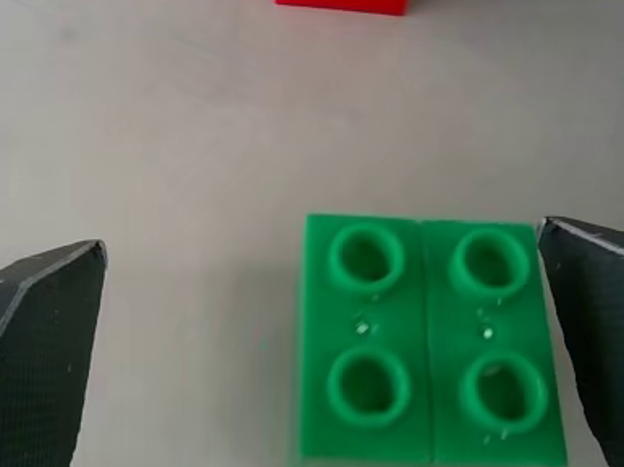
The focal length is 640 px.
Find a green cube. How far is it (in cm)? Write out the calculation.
Position in the image: (427, 361)
Edges: (299, 341), (550, 345)
Apparent size = √((550 − 299)² + (345 − 341)²) = 251 px
True size ≈ 3.3 cm
Distance = focal length × true size / apparent size = 640 × 3.3 / 251 = 8.4 cm
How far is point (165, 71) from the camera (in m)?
0.14
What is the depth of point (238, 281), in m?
0.12
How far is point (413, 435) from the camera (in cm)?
8.1
